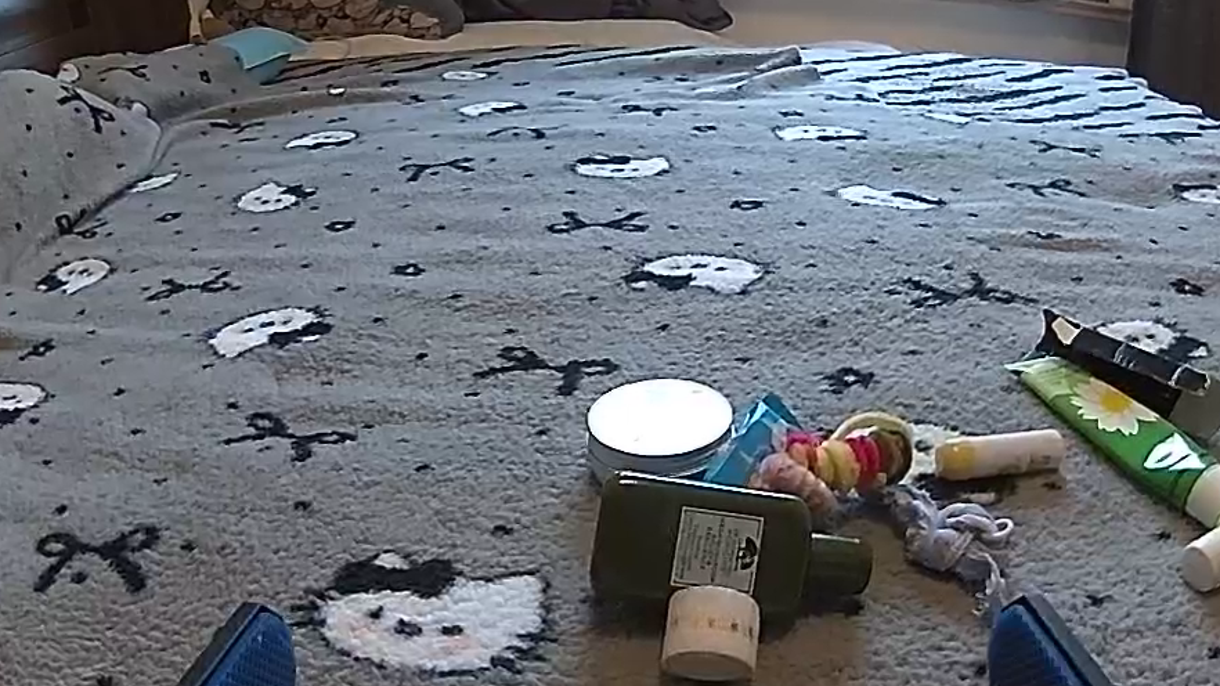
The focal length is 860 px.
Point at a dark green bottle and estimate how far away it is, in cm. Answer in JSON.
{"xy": [715, 540], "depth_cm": 31.0}
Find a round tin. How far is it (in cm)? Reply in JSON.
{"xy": [656, 425], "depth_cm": 39.2}
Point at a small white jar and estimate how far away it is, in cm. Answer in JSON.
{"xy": [711, 635], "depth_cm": 28.1}
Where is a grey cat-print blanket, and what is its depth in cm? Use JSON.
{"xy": [370, 335], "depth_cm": 54.8}
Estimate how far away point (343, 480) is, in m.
0.40
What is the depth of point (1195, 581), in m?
0.31
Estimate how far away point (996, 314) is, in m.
0.54
